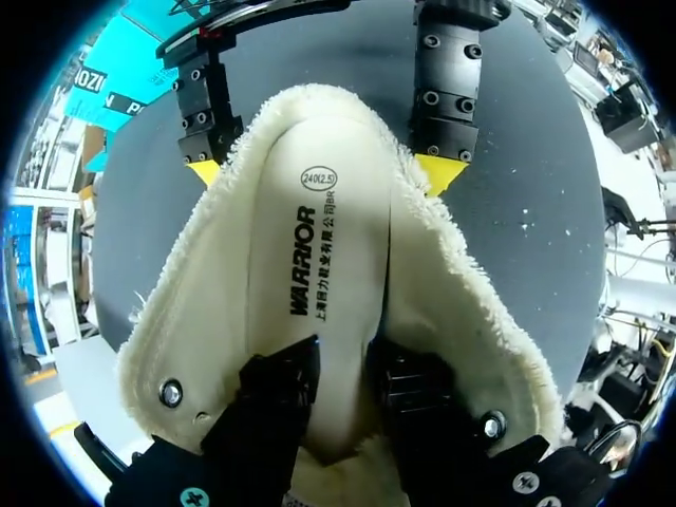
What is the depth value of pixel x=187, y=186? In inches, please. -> Maybe 5.3 in.
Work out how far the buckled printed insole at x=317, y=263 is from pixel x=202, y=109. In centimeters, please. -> Looks like 8.3 cm.
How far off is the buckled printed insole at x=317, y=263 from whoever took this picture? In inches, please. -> It's roughly 3.8 in from the lens.
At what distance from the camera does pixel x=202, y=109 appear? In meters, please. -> Estimated at 0.059 m.
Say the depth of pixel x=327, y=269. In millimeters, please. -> It's roughly 96 mm from the lens.
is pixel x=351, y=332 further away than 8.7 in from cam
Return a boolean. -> false
